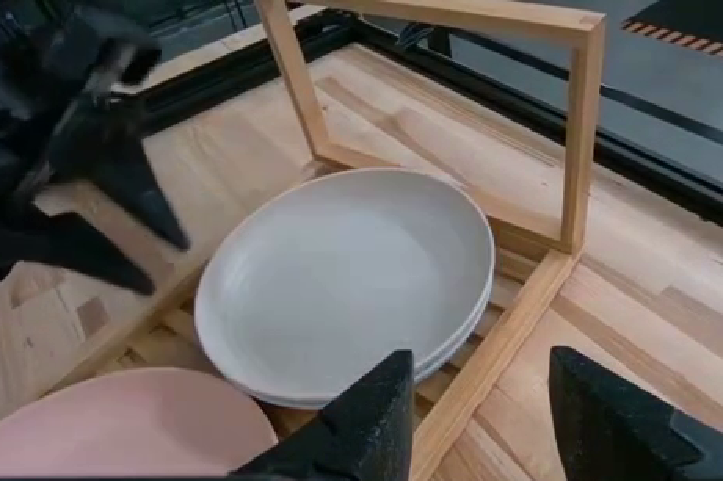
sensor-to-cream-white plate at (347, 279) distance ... 368mm
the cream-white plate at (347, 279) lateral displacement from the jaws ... left by 74mm
